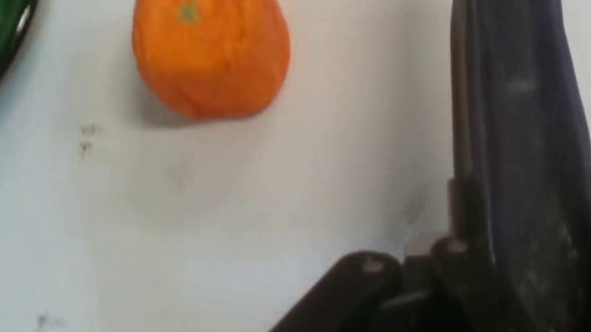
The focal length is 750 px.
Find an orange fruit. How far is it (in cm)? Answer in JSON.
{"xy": [212, 35], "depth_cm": 27.9}
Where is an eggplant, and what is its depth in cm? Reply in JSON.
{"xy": [518, 80], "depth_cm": 17.5}
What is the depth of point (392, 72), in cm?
32.6
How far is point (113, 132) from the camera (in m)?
0.315
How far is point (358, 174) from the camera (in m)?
0.310
